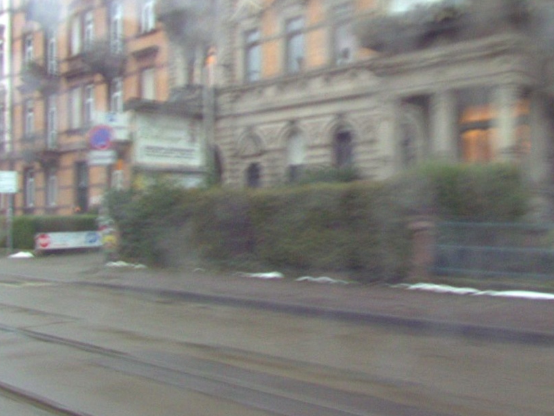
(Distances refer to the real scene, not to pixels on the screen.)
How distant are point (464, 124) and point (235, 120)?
9.78 metres

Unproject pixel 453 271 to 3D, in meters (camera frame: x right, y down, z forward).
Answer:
(3.44, 1.20, 12.91)

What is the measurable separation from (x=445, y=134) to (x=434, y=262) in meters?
5.17

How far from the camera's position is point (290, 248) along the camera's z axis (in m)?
14.8

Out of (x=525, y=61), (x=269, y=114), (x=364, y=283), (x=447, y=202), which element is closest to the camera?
(x=447, y=202)

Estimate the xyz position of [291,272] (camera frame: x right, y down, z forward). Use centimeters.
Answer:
(34, 137, 1485)

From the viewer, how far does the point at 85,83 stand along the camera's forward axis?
110 feet

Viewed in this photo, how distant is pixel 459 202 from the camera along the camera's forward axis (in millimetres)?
12949

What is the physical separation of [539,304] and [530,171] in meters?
7.11

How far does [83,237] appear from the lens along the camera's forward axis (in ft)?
84.7

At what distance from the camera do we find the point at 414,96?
17.4 metres

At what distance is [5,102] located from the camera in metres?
39.6

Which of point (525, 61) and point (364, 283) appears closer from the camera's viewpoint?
point (364, 283)

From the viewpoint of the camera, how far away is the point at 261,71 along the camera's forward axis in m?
24.5

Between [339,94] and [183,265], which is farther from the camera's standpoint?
[339,94]

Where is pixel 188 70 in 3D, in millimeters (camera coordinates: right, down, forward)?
(-3535, -5382, 27677)

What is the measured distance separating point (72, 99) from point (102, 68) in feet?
12.5

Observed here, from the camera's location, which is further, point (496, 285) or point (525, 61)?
point (525, 61)

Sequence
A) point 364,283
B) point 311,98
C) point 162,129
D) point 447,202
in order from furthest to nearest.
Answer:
point 311,98 → point 162,129 → point 364,283 → point 447,202

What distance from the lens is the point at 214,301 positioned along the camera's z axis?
12.6 m

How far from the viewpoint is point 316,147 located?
22.6 meters

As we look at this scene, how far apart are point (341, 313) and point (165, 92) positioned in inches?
796

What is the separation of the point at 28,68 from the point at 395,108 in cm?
2705
